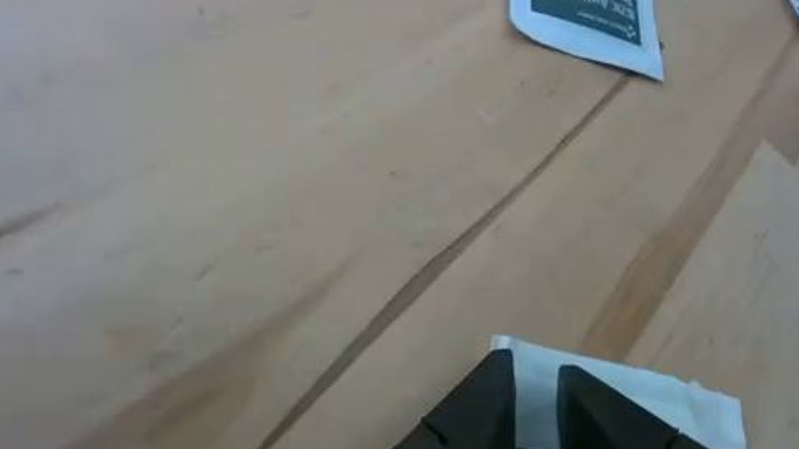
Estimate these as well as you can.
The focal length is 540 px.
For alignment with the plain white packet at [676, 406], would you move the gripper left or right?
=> right
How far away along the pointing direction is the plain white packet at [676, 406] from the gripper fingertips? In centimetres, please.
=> 0.8 centimetres
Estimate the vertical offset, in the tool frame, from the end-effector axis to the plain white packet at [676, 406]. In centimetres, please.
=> 1.0 centimetres down
